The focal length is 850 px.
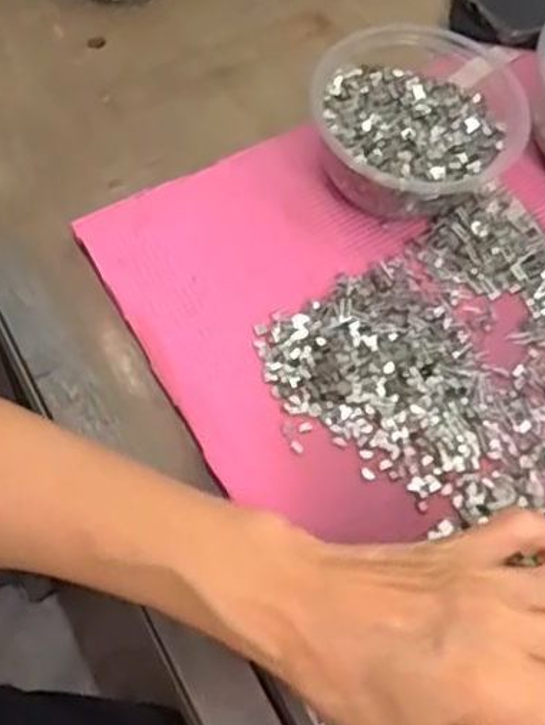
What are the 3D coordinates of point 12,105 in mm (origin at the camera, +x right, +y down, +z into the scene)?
(-164, -162, 506)

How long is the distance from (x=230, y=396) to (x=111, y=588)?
0.134 metres

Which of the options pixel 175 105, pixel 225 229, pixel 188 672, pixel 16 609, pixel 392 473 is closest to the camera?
pixel 188 672

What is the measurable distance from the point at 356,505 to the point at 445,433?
0.191 ft

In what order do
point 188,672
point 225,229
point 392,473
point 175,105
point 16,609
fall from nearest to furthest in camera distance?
1. point 188,672
2. point 392,473
3. point 225,229
4. point 175,105
5. point 16,609

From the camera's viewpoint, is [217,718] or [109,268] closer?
[217,718]

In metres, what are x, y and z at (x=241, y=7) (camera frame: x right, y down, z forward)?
(-0.020, -0.245, 0.562)

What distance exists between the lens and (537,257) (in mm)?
489

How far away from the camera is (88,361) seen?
451mm

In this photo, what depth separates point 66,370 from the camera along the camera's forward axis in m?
0.447

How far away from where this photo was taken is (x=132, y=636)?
1053 mm

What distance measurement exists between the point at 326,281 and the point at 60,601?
0.737 metres

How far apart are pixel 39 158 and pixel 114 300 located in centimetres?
11.2

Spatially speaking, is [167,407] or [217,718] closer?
[217,718]

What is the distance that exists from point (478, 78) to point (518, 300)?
0.543 ft

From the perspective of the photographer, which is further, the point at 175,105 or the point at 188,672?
the point at 175,105

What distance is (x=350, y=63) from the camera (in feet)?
1.566

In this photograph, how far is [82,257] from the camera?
1.551ft

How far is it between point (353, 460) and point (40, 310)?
0.611ft

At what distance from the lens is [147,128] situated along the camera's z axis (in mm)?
518

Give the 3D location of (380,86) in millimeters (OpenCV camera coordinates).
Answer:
(61, -157, 478)

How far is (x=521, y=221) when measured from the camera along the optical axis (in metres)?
0.499

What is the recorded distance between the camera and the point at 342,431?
0.438m
